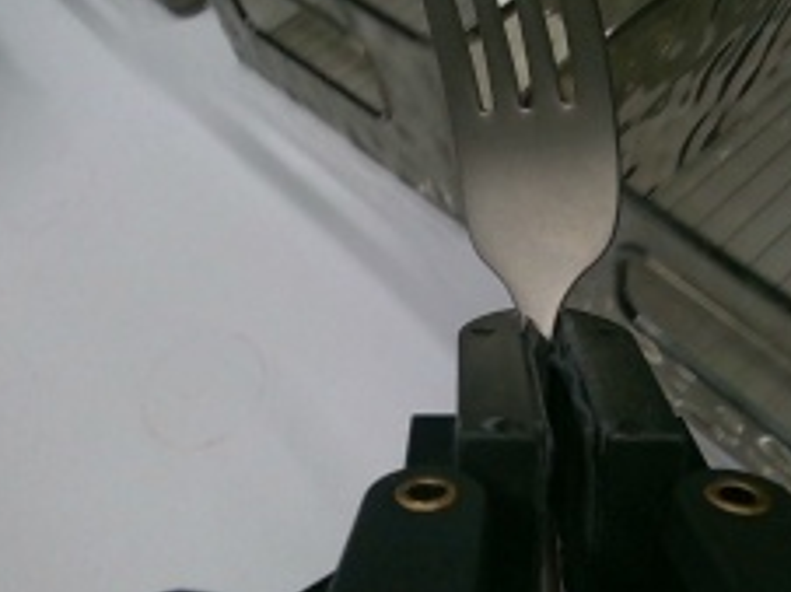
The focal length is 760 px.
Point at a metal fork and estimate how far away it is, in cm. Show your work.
Location: (537, 131)
Opposite edges: (452, 120), (610, 87)
Size in the image = √((610 − 452)² + (120 − 87)²) = 161 px
Actual size ≈ 2.5 cm
Distance from the camera = focal length × actual size ÷ size in the image = 760 × 2.5 ÷ 161 = 11.8 cm
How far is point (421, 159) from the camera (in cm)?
23.4
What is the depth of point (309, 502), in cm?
20.7
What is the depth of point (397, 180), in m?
0.263
